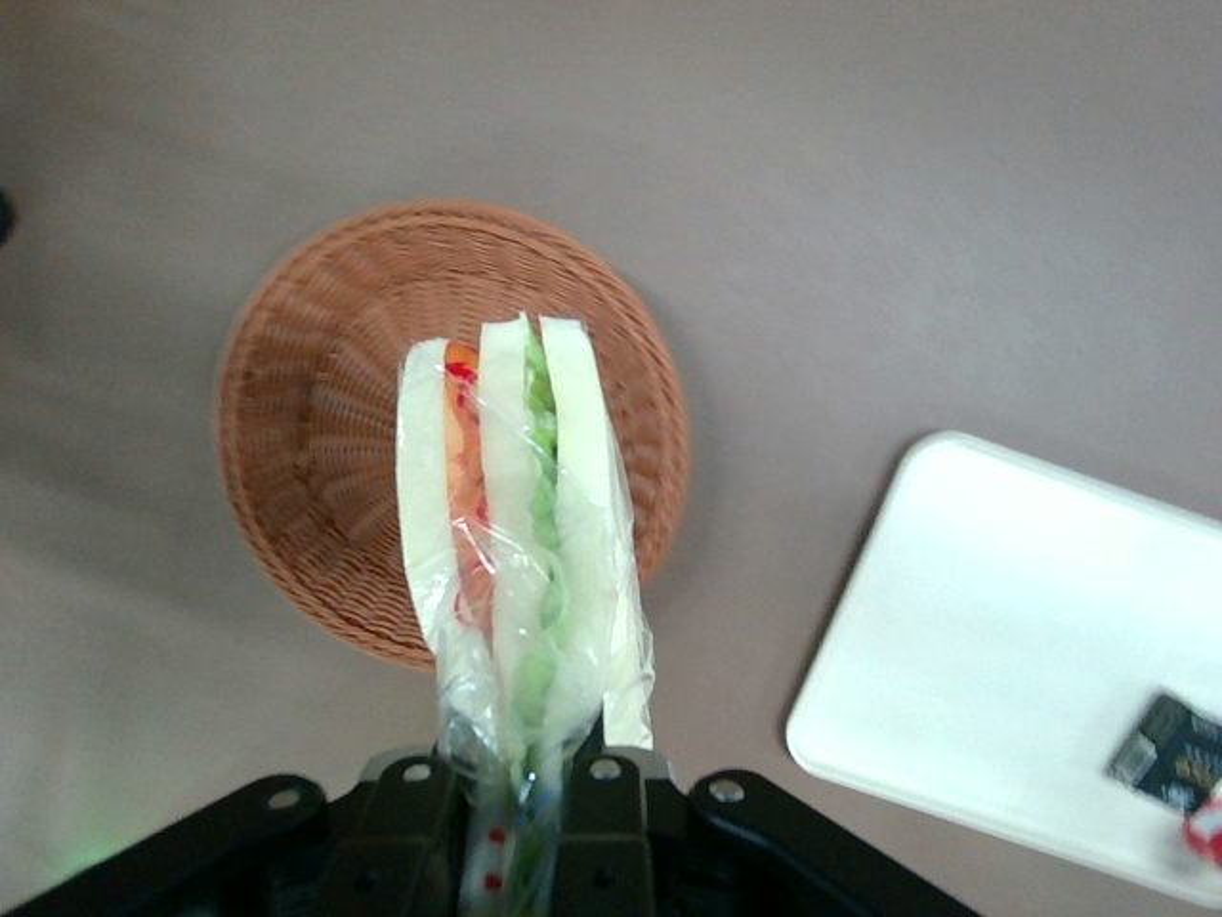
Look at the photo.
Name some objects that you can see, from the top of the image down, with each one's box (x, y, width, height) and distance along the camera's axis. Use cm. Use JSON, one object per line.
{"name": "brown wicker basket", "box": [216, 201, 473, 468], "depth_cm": 49.3}
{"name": "white tray", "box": [787, 434, 435, 473], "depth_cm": 51.4}
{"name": "black packet", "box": [1107, 693, 115, 119], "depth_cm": 50.9}

